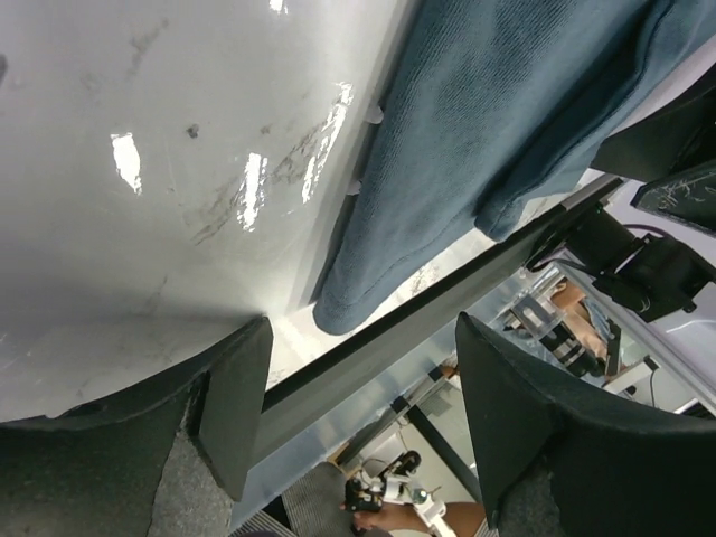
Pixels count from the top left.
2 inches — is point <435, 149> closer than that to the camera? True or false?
false
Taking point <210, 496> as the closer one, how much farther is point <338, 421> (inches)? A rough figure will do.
by 15 inches
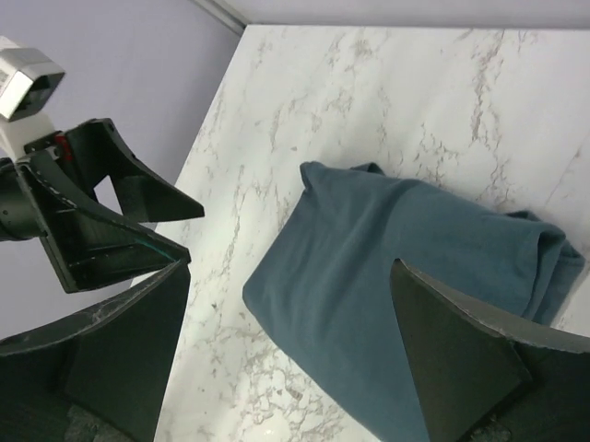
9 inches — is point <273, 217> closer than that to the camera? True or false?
false
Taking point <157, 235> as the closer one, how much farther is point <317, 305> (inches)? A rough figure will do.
by 2 inches
